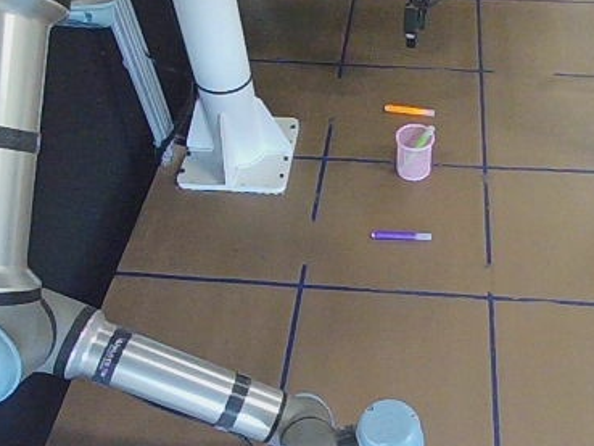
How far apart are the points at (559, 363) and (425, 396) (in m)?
0.271
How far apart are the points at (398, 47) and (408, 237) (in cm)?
75.2
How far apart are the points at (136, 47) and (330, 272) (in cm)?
61.8
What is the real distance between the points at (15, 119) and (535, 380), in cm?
90.9
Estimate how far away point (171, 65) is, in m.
1.286
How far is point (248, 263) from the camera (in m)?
1.290
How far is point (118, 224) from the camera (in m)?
1.473
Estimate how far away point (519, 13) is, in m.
1.872
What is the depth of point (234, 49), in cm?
120.8
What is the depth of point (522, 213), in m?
1.382
